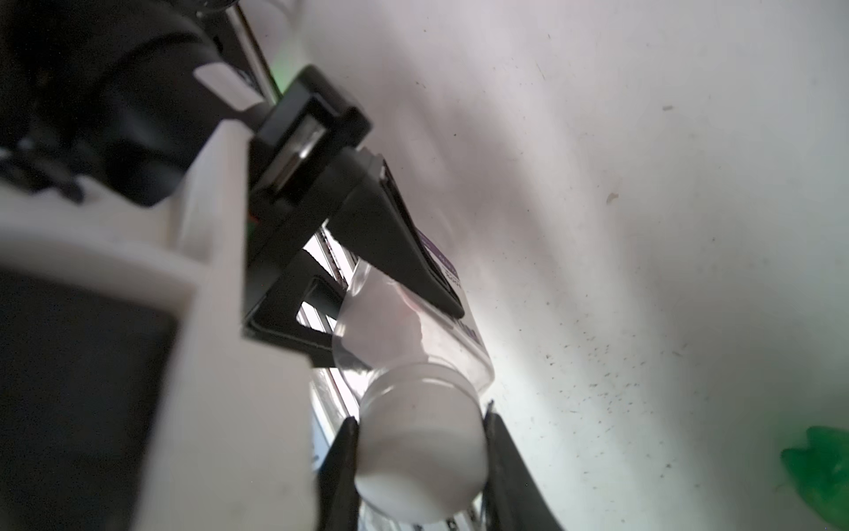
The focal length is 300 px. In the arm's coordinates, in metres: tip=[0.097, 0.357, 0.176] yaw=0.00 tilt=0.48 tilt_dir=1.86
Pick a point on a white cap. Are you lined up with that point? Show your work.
White cap: pixel (421, 464)
Where the gripper would land: (424, 431)
Offset right in the picture ≈ 0.002 m
Offset up in the picture ≈ 0.000 m
Picture right, in the arm's axes = (cos(yaw), sin(yaw)) = (cos(0.00), sin(0.00)) = (1.000, 0.000)
Picture up, in the arm's axes = (-sin(yaw), cos(yaw)) = (0.000, 1.000)
Move = offset right · picture right + offset up · picture up = 0.002 · (1.000, 0.000) + 0.000 · (0.000, 1.000) = (0.002, 0.000) m
New position = tip + move = (0.097, 0.357) + (0.002, 0.000) = (0.099, 0.357) m
Length of the move = √(0.002² + 0.000²) = 0.002 m
Lined up (within 0.02 m)? 0.002 < 0.02, so yes
